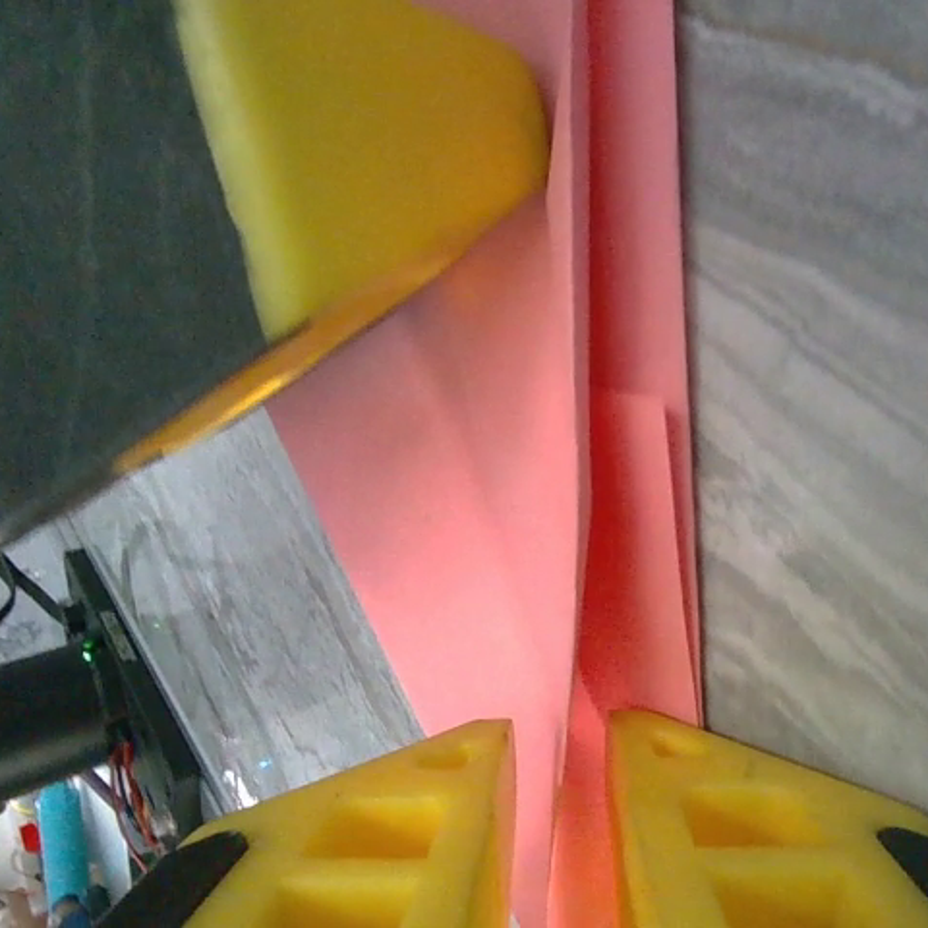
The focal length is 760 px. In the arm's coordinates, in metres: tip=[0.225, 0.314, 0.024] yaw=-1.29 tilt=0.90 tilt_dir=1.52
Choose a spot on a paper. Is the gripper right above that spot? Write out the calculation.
Paper: pixel (493, 522)
Spot straight below the gripper: (596, 734)
Error right in the picture ≈ -0.020 m
Error up in the picture ≈ 0.025 m
Picture right, in the arm's axes = (cos(yaw), sin(yaw)) = (cos(-1.29), sin(-1.29)) = (0.277, -0.961)
Picture up, in the arm's axes = (-sin(yaw), cos(yaw)) = (0.961, 0.277)
Move = error right * picture right + error up * picture up = -0.020 * (0.277, -0.961) + 0.025 * (0.961, 0.277) = (0.018, 0.026) m
New position = tip + move = (0.225, 0.314) + (0.018, 0.026) = (0.243, 0.340) m
Length of the move = sqrt(0.018^2 + 0.026^2) = 0.032 m
Lined up (within 0.02 m)? 0.032 >= 0.02, so no
